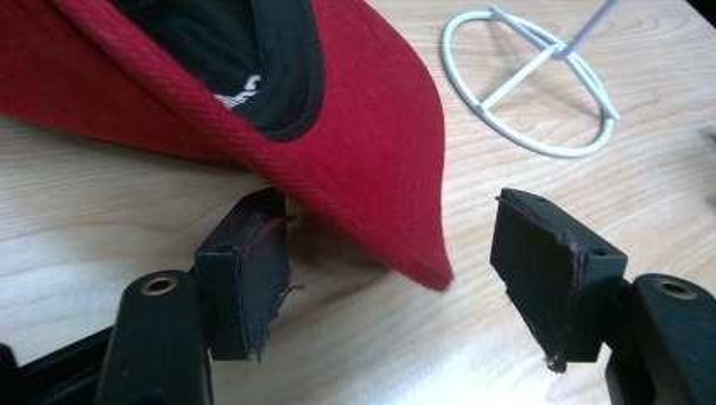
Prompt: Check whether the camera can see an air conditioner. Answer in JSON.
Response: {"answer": false}

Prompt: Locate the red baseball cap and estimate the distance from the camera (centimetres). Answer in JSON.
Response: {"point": [372, 144], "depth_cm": 17.1}

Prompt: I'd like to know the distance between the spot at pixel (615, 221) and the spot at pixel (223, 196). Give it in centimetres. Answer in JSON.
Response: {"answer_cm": 22.2}

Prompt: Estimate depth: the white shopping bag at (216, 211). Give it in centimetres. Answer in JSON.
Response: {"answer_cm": null}

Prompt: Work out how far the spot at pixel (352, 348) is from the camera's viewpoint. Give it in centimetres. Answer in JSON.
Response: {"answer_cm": 14.1}

